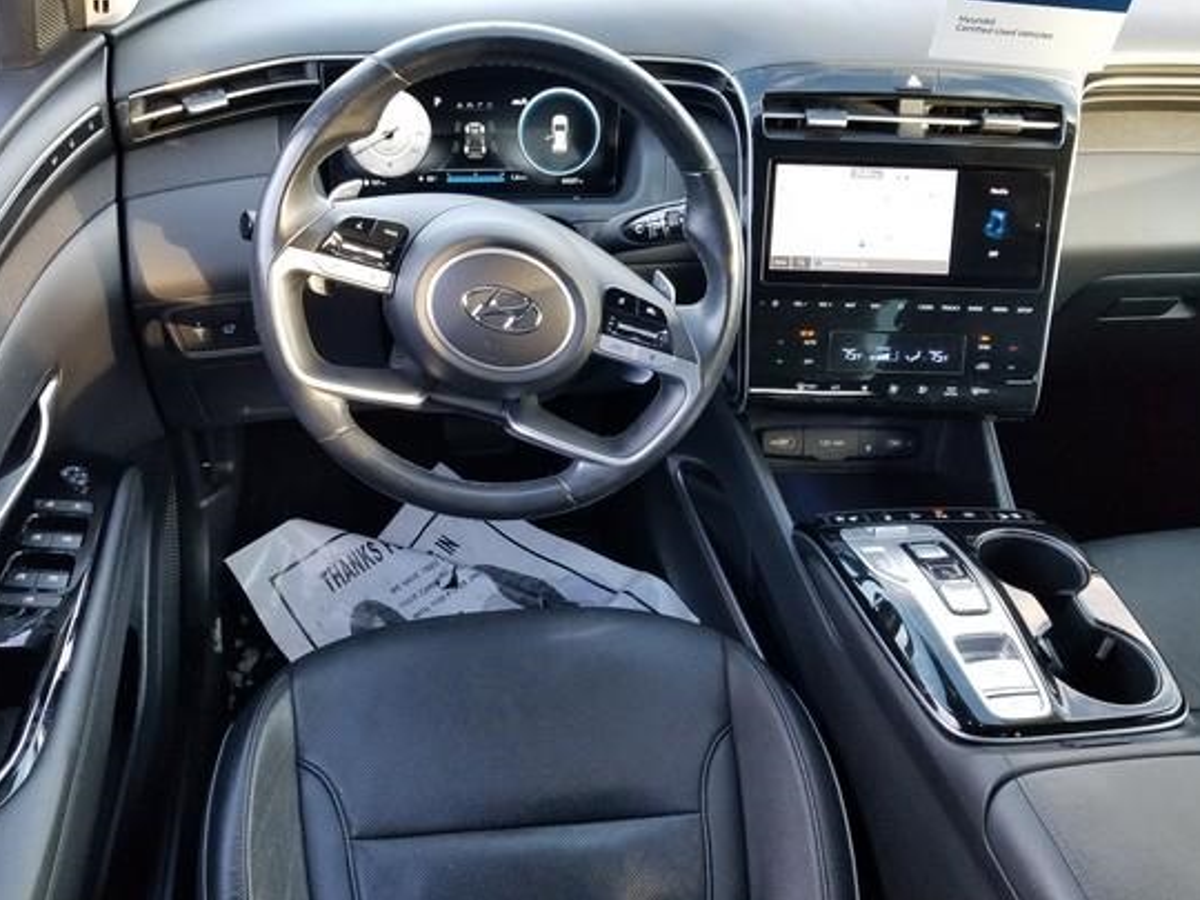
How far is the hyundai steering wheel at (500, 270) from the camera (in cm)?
82.5
